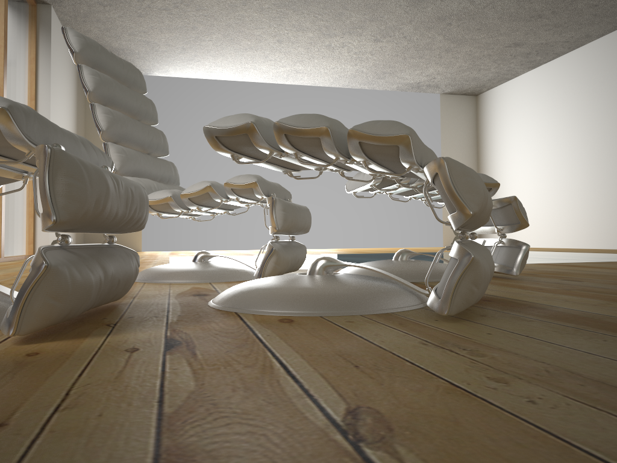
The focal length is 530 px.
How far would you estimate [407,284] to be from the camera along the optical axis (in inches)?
48.8

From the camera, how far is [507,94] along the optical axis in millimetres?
7923

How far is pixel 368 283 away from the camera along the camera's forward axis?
1.21 metres

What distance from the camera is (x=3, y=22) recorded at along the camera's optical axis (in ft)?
13.6

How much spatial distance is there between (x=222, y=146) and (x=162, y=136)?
1359 mm

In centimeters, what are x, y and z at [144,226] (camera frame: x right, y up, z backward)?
(-41, -3, -132)

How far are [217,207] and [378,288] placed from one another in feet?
3.15

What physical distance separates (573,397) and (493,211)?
5.21ft

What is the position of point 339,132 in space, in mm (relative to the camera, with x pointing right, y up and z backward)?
(64, 172, -1108)

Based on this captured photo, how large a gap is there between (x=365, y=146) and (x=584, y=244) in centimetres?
629

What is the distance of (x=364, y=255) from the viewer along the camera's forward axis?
183 inches

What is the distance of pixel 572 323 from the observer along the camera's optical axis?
941 millimetres

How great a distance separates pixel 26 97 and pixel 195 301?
438 cm

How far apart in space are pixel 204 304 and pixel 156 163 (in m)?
1.13

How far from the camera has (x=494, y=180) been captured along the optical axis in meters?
1.91

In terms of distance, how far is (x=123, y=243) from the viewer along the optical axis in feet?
23.8

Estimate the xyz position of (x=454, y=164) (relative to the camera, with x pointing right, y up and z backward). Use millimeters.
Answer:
(264, 92, -969)

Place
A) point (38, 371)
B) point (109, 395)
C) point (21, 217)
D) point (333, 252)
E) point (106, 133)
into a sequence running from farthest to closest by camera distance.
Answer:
1. point (333, 252)
2. point (21, 217)
3. point (106, 133)
4. point (38, 371)
5. point (109, 395)

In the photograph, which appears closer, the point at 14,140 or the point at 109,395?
the point at 109,395

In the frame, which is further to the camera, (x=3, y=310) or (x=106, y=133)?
(x=106, y=133)

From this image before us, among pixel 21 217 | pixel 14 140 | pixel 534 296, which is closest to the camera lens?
pixel 14 140

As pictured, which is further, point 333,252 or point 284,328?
point 333,252

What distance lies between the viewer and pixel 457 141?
28.2 feet
